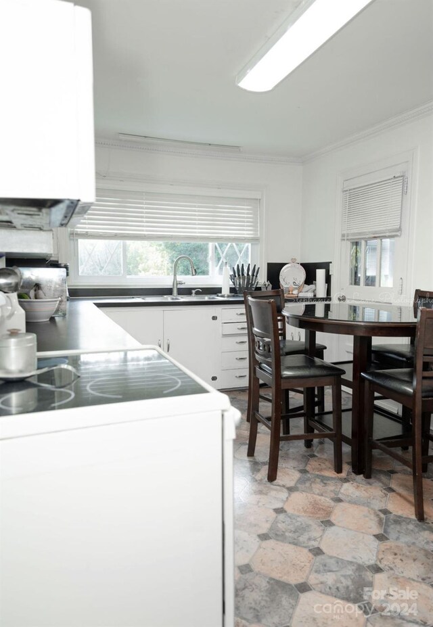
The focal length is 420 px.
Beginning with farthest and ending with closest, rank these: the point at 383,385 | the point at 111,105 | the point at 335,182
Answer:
the point at 335,182 → the point at 111,105 → the point at 383,385

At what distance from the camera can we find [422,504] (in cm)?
200

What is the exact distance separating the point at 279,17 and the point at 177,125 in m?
1.70

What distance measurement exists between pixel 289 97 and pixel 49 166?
266 cm

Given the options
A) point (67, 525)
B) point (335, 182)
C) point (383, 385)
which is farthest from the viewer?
point (335, 182)

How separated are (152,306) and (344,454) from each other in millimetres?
2017

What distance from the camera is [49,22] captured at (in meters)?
0.92

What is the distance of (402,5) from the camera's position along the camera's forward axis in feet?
6.74

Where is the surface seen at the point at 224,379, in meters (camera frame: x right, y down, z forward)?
(0.08, 0.64, 4.13)

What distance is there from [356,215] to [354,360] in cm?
201

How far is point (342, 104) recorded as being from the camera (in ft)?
10.6

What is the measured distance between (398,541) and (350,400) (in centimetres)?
219

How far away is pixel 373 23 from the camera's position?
2.19m

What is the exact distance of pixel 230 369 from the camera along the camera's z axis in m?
4.13

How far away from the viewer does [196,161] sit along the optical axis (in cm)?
440

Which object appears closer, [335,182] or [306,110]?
[306,110]

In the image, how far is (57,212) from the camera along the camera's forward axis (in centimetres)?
111

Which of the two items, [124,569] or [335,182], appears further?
[335,182]

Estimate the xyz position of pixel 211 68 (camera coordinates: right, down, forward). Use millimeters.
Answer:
(-32, -1550, 2678)

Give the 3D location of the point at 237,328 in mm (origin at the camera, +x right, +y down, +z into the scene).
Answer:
(207, 145, 4109)

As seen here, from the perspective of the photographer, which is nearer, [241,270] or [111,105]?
[111,105]

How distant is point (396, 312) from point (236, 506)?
1.54 m

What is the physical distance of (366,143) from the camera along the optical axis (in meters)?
3.84
